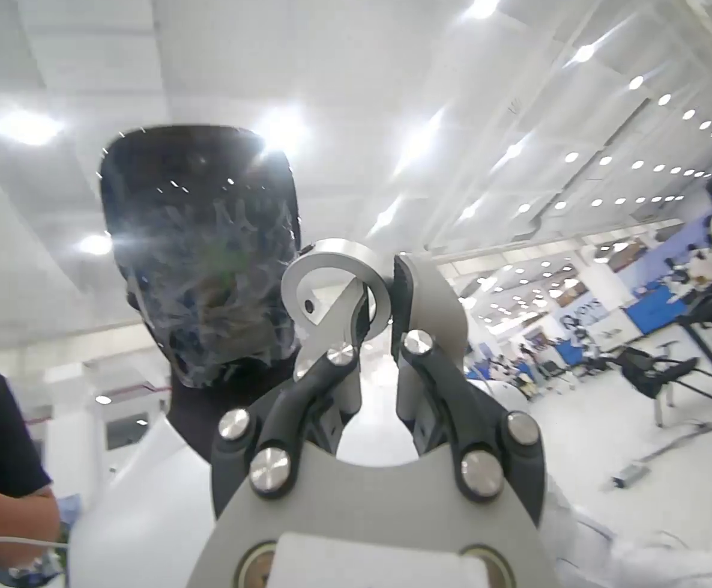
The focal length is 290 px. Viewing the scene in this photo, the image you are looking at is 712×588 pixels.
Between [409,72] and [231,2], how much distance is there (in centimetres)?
175.1

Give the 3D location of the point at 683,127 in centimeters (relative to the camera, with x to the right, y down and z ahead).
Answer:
(580.1, -293.3, 419.1)

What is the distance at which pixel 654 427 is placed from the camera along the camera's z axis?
7.630 ft

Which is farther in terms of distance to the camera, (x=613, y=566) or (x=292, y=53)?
(x=292, y=53)

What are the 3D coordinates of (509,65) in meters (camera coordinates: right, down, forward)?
(1.792, -2.639, 2.979)

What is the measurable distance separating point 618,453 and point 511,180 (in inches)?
159.25

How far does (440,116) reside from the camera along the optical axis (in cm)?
333.2

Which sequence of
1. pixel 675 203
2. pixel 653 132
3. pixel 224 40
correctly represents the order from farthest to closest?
pixel 675 203
pixel 653 132
pixel 224 40

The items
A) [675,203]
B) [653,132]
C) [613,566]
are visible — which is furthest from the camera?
[675,203]

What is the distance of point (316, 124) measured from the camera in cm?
301.6

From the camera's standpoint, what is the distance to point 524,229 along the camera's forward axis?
5.922 m

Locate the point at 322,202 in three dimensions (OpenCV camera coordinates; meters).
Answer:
(-0.436, -1.271, 3.943)

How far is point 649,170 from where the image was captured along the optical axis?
5003mm

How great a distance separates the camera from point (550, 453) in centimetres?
289.5

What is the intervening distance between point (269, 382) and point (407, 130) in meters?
3.832

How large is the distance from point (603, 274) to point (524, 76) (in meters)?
4.306

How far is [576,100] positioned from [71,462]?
26.262 ft

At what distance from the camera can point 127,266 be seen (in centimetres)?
22.9

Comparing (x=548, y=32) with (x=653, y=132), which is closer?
(x=548, y=32)

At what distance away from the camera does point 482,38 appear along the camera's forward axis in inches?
105.62

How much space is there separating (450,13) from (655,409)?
4253mm

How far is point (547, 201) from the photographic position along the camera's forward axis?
5.289m
